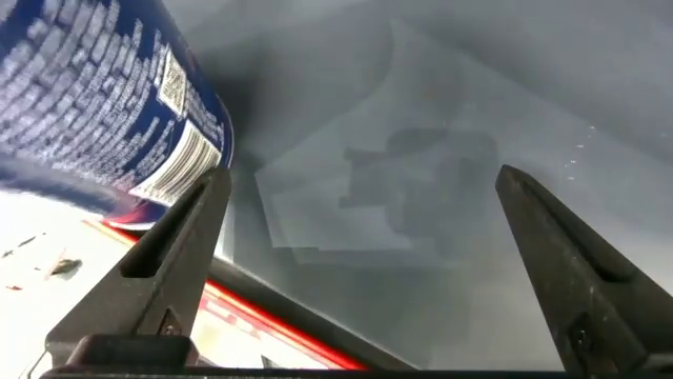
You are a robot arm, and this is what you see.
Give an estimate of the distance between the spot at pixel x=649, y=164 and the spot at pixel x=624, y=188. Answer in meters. 0.019 m.
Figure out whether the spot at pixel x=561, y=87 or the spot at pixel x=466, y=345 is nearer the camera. The spot at pixel x=466, y=345.
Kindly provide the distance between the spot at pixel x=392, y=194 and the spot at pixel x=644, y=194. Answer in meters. 0.116 m.
